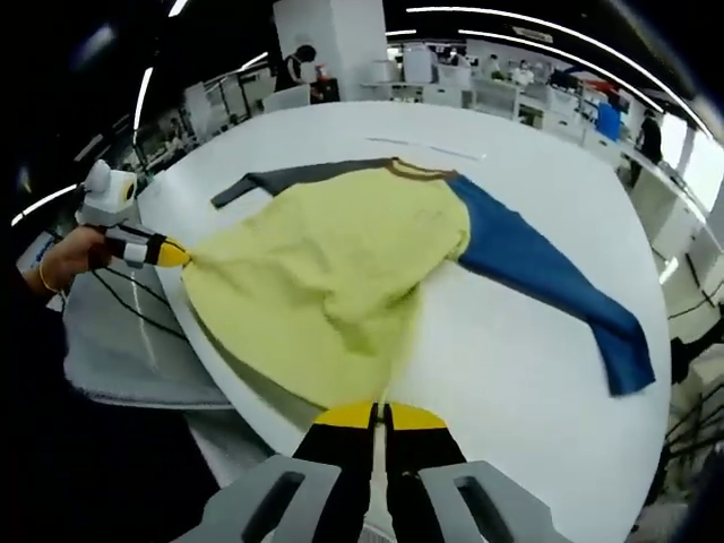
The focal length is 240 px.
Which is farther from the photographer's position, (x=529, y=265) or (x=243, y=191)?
(x=243, y=191)

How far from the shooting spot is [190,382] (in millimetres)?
178

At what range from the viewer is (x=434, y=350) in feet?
0.665

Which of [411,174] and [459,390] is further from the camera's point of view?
[411,174]

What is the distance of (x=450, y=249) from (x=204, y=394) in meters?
0.305

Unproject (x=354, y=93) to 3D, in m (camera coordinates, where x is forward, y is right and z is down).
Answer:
(2.142, -0.247, -2.382)

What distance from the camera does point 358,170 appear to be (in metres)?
0.416

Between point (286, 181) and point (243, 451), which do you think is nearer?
point (243, 451)

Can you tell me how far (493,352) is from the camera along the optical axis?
0.194 m

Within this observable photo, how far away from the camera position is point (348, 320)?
8.70 inches

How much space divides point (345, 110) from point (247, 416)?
1.156 meters

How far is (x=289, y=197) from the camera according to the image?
1.167 ft

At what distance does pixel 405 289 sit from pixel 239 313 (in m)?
0.180

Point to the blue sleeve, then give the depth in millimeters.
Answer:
(554, 278), 227 millimeters

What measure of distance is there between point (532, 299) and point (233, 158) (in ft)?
3.069

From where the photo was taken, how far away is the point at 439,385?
0.183 m

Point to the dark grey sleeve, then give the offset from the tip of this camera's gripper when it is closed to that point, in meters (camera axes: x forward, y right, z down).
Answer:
(301, 173), offset (0.310, -0.164, -0.300)

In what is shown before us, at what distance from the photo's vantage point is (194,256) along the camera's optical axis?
0.840 feet

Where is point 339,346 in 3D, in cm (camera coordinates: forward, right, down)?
(20.9, -3.1, 4.9)
